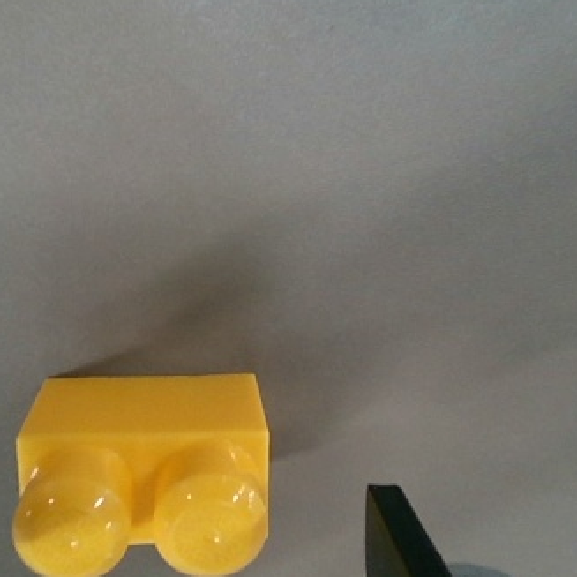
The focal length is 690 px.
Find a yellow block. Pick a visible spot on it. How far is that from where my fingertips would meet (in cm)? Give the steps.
Where the fingertips would meet: pixel (167, 500), depth: about 16.4 cm
Yellow block: pixel (127, 459), depth: about 16.9 cm
Forward = object depth - fingertip depth = 16.9 - 16.4 = 0.5 cm
Right of the fingertips: about -1.0 cm
Down from the fingertips: about -0.8 cm
Distance = sqrt(forward^2 + right^2 + down^2) = sqrt(0.5^2 + (-1.0)^2 + (-0.8)^2) = 1.4 cm
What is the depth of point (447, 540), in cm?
22.0
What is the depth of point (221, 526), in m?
0.154
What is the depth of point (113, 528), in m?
0.153
